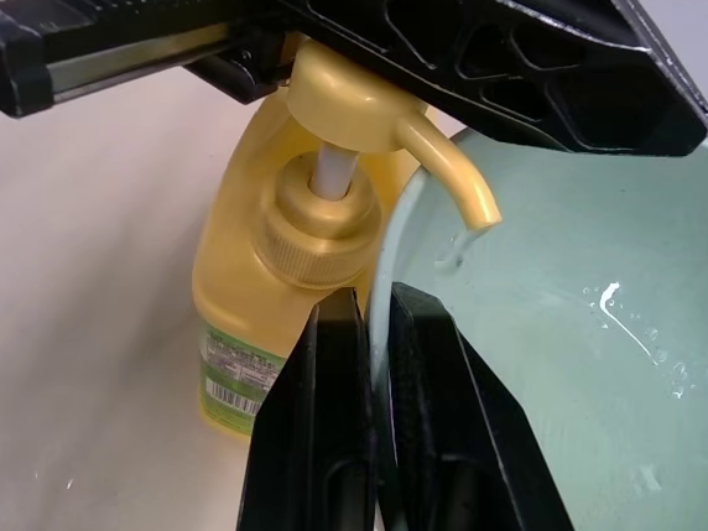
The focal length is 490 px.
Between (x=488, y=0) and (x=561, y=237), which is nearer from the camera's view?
(x=488, y=0)

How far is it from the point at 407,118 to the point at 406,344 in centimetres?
3.7

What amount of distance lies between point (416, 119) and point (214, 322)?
0.089 meters

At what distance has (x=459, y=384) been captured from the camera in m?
0.066

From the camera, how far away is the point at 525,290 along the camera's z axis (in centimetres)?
13.2

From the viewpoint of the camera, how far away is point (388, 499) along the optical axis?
6.7 cm

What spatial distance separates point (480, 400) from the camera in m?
0.065

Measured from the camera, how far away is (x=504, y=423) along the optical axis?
6.3 centimetres

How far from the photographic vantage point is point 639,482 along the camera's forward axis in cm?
12.7

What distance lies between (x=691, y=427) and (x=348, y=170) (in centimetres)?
11.9

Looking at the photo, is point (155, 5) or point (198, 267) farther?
point (198, 267)

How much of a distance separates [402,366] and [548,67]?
4.6 centimetres

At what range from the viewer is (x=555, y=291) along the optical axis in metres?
0.136

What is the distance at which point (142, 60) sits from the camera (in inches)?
2.66

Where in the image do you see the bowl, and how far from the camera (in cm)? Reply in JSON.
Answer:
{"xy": [634, 328], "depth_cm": 13.9}

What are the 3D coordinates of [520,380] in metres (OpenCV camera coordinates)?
(0.043, 0.030, 0.127)

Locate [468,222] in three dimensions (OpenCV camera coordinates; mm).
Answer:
(17, -6, 73)
